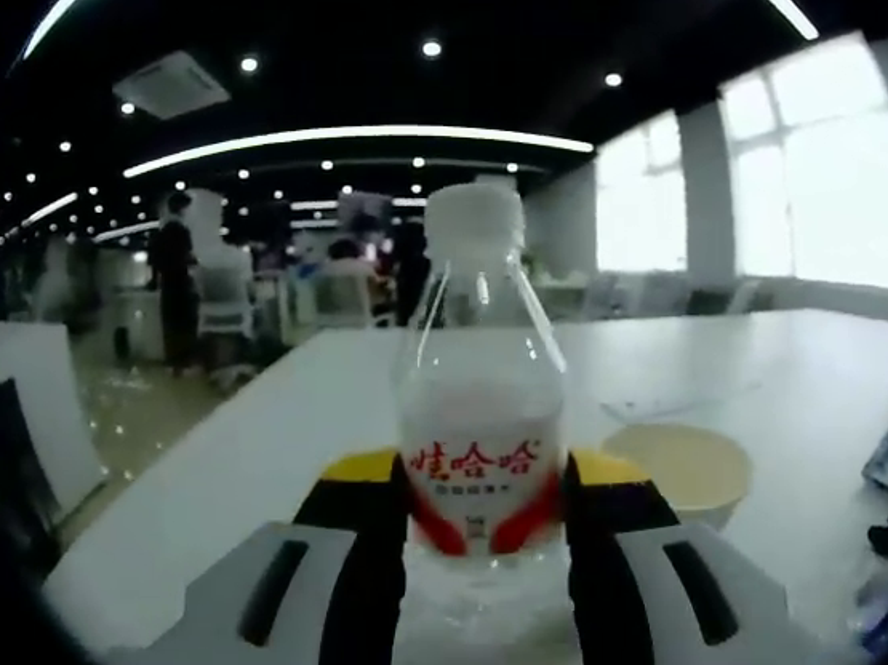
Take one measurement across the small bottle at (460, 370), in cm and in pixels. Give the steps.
Physical size ≈ 4.6 cm
Opposite edges: (396, 370), (564, 370)
Apparent size = 564 - 396 = 168 px
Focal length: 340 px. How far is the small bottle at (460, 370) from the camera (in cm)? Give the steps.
Distance from the camera = focal length × physical size / apparent size = 340 × 4.6 / 168 = 9.3 cm
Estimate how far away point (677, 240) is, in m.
3.012
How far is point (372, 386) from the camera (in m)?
0.425
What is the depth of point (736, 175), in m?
2.140
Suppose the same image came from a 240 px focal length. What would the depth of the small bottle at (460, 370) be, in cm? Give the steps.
Distance from the camera = focal length × physical size / apparent size = 240 × 4.6 / 168 = 6.6 cm
